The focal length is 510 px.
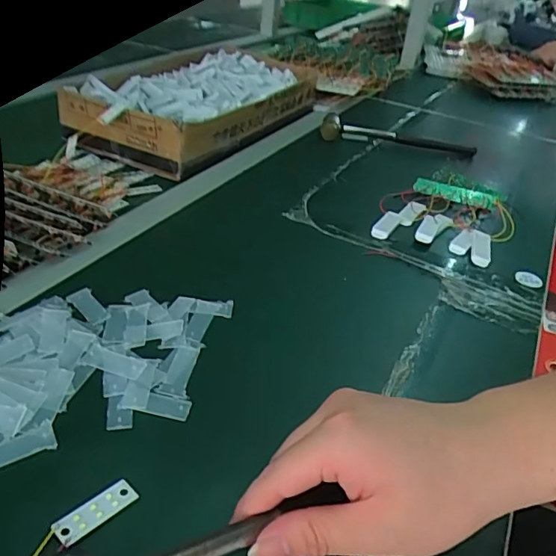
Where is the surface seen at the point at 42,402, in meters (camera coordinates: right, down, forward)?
(-0.157, 0.083, 0.337)

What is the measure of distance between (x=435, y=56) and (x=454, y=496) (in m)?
1.358

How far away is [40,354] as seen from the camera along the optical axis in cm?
36.9

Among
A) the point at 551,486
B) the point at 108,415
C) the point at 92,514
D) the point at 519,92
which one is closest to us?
the point at 551,486

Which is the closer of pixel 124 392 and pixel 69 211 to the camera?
pixel 124 392

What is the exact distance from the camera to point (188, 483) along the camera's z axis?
1.030 ft

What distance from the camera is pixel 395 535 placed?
0.727 feet

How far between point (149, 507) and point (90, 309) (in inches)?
7.25

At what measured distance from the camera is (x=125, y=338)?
1.300ft

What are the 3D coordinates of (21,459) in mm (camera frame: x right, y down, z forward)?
(-157, 111, 309)

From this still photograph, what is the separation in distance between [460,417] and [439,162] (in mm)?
651

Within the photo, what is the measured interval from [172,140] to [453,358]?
41.4cm

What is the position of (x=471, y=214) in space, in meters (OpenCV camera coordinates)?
(0.249, -0.081, 0.650)

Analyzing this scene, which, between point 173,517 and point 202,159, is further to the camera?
point 202,159

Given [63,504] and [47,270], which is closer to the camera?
[63,504]

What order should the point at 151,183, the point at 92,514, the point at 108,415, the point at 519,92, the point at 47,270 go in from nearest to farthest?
the point at 92,514
the point at 108,415
the point at 47,270
the point at 151,183
the point at 519,92

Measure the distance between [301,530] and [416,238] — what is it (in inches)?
16.13

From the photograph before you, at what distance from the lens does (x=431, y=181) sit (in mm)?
687

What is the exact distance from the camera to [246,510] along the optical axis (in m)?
0.246

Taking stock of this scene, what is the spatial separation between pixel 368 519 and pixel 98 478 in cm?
17.0

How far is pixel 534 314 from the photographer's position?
491mm

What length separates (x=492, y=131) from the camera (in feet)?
3.275

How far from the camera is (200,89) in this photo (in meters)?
0.796
